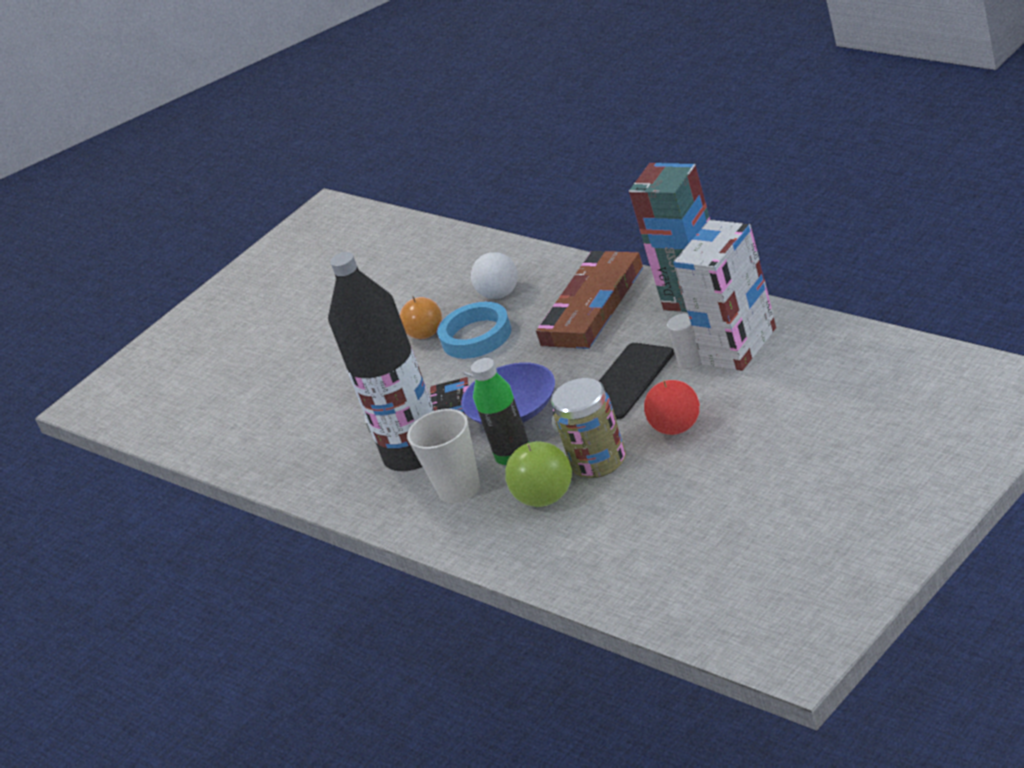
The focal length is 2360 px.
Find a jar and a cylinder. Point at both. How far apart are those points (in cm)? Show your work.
Jar: pixel (588, 428), depth ≈ 292.3 cm
Cylinder: pixel (683, 341), depth ≈ 308.3 cm
Gap across the image ≈ 17.0 cm
Depth gap = 308.3 - 292.3 = 16.0 cm
Total distance = √(gap across the image² + depth gap²) = √(17.0² + 16.0²) = 23.3 cm
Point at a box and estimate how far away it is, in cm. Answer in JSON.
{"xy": [589, 299], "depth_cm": 325.6}
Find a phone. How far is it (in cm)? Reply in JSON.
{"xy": [633, 374], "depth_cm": 311.9}
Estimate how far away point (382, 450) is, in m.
3.094
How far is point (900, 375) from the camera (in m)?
2.973
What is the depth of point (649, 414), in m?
2.978
